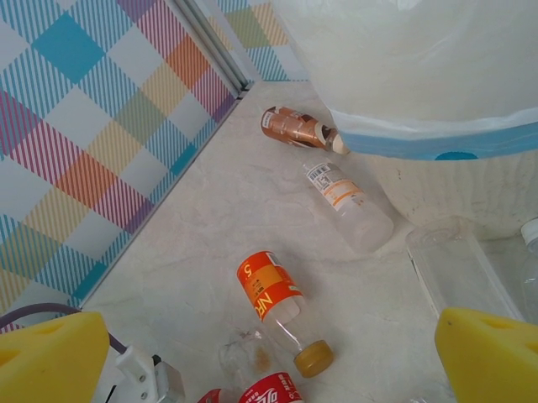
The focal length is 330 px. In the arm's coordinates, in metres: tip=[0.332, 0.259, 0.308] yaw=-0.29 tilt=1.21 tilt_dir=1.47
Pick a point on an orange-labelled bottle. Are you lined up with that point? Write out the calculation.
Orange-labelled bottle: at (274, 293)
Spot straight below the gripper: below the image
Error right in the image ≈ -0.114 m
Error up in the image ≈ 0.132 m
Image right, in the arm's axes = (cos(yaw), sin(yaw)) = (cos(-0.29), sin(-0.29)) = (0.958, -0.286)
Image up, in the arm's axes = (-sin(yaw), cos(yaw)) = (0.286, 0.958)
Move = error right × image right + error up × image up = -0.114 × (0.958, -0.286) + 0.132 × (0.286, 0.958) = (-0.071, 0.159) m
New position = tip + move = (0.332, 0.259) + (-0.071, 0.159) = (0.261, 0.418) m
Length of the move = √((-0.071)² + 0.159²) = 0.174 m
Lined up (within 0.02 m)? 0.174 ≥ 0.02, so no
